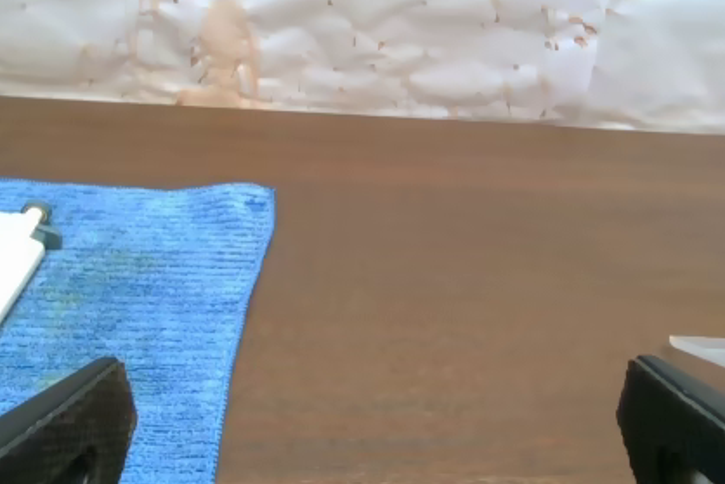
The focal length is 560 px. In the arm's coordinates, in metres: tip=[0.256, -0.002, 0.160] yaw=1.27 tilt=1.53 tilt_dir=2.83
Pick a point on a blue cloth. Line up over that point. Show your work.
Blue cloth: at (137, 295)
Going straight down, the gripper lands: below the picture
Offset right in the picture: about -0.138 m
Offset up in the picture: about 0.193 m
Picture right, in the arm's axes = (cos(yaw), sin(yaw)) = (cos(1.27), sin(1.27)) = (0.296, 0.955)
Picture up, in the arm's axes = (-sin(yaw), cos(yaw)) = (-0.955, 0.296)
Move = offset right * picture right + offset up * picture up = -0.138 * (0.296, 0.955) + 0.193 * (-0.955, 0.296) = (-0.225, -0.075) m
New position = tip + move = (0.256, -0.002) + (-0.225, -0.075) = (0.031, -0.077) m
Length of the move = sqrt((-0.225)^2 + (-0.075)^2) = 0.237 m
Lined up already (within 0.02 m)? 0.237 >= 0.02, so no
